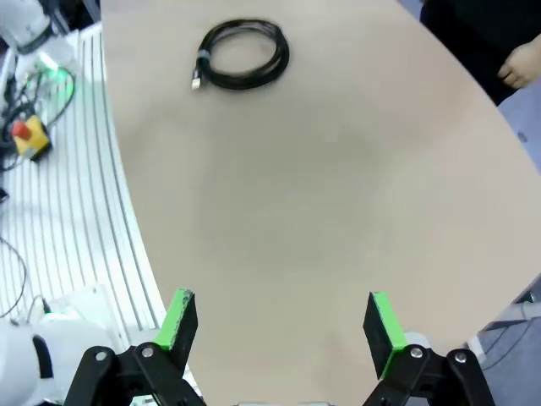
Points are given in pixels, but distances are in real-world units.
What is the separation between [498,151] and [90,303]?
734 mm

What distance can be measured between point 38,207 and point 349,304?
0.653 metres

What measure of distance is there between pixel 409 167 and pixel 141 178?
35.9cm

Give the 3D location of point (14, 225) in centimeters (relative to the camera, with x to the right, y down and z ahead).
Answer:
(-59.8, 3.3, 52.5)

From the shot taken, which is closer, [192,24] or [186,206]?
[186,206]

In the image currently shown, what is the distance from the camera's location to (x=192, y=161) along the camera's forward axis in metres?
0.388

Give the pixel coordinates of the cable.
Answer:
[242,55]

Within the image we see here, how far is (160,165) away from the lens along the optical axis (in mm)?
388

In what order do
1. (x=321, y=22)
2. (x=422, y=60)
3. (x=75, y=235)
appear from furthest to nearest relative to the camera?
(x=75, y=235)
(x=321, y=22)
(x=422, y=60)

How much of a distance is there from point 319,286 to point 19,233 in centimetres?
65.1

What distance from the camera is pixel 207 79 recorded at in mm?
434

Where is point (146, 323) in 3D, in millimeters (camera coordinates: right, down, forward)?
(-212, 188, 460)

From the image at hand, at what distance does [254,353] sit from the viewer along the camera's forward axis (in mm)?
311

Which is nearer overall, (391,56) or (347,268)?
(347,268)

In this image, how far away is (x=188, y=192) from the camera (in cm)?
37.4

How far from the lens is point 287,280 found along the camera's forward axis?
1.104 feet

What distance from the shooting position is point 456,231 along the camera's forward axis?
34.8 centimetres

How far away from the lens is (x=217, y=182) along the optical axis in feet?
1.238
